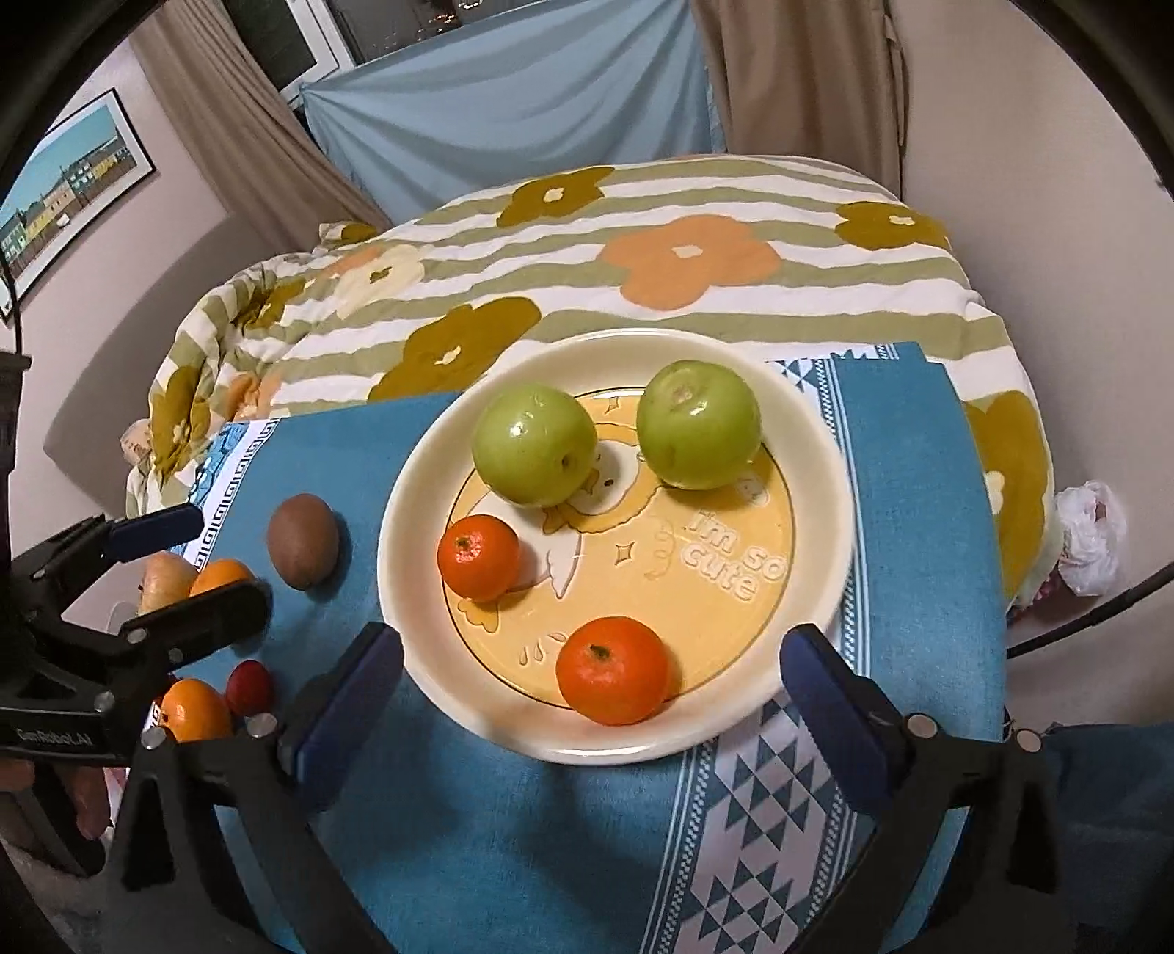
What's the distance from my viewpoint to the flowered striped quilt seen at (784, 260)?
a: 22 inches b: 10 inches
a: 22 inches
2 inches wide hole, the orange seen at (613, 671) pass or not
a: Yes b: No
a: Yes
